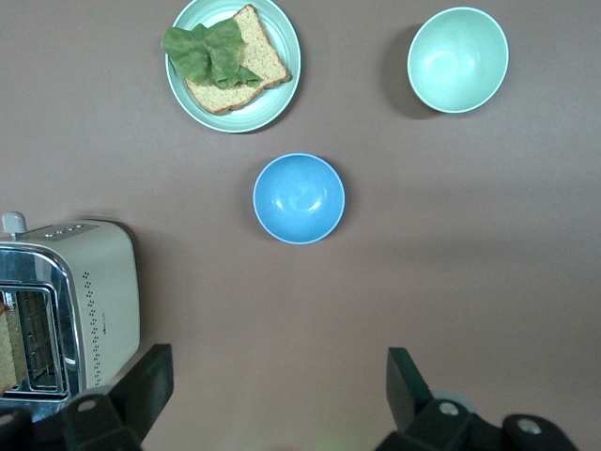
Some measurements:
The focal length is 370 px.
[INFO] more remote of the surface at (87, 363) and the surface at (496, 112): surface at (496, 112)
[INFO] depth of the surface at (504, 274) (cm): 59.8
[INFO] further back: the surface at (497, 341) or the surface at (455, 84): surface at (497, 341)
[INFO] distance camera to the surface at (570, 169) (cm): 56.1
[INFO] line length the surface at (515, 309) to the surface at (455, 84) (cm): 38.1
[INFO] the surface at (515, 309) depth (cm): 60.8
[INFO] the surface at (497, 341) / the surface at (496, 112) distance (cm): 38.0
